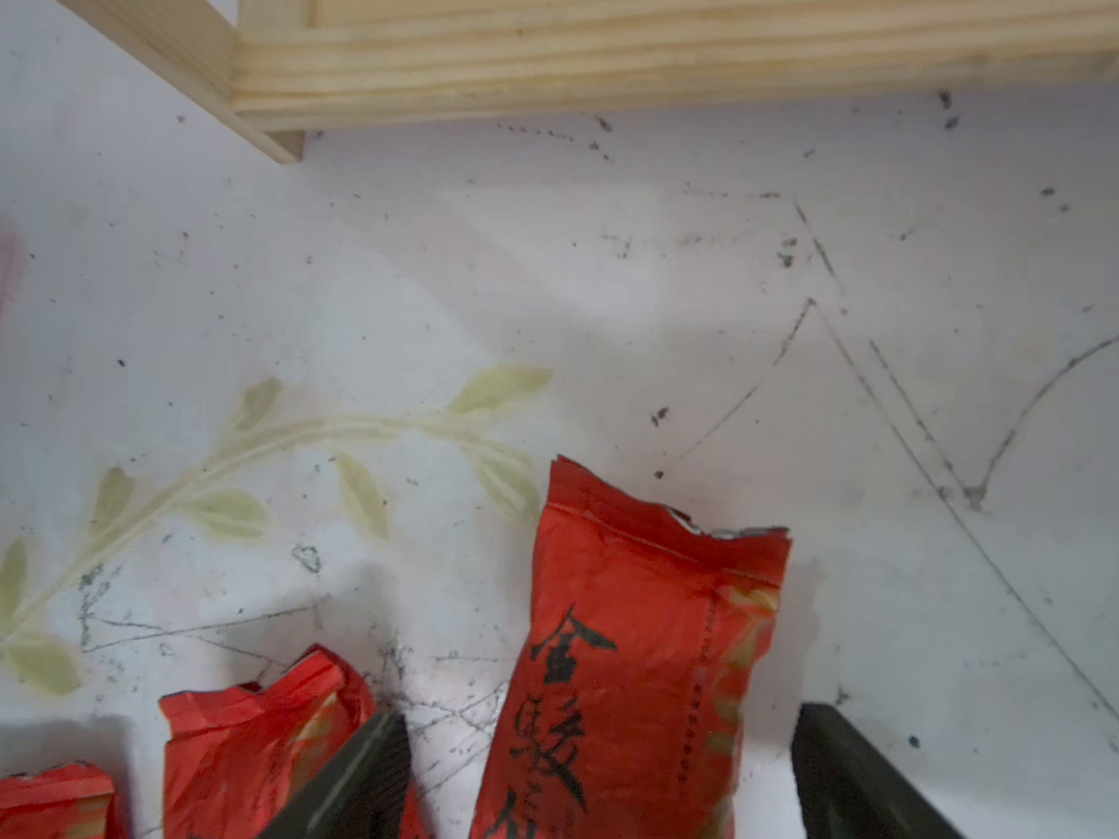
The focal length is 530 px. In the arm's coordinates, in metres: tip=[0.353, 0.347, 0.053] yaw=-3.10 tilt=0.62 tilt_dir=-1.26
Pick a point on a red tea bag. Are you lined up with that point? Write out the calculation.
Red tea bag: pixel (634, 670)
Where the gripper would land if lowered vertically: (606, 720)
Error right in the image ≈ 0.005 m
Error up in the image ≈ 0.010 m
Image right, in the arm's axes = (cos(yaw), sin(yaw)) = (cos(-3.10), sin(-3.10)) = (-0.999, -0.042)
Image up, in the arm's axes = (-sin(yaw), cos(yaw)) = (0.042, -0.999)
Move = error right × image right + error up × image up = 0.005 × (-0.999, -0.042) + 0.010 × (0.042, -0.999) = (-0.005, -0.010) m
New position = tip + move = (0.353, 0.347) + (-0.005, -0.010) = (0.348, 0.337) m
Length of the move = √((-0.005)² + (-0.010)²) = 0.011 m
Lined up (within 0.02 m)? 0.011 < 0.02, so yes
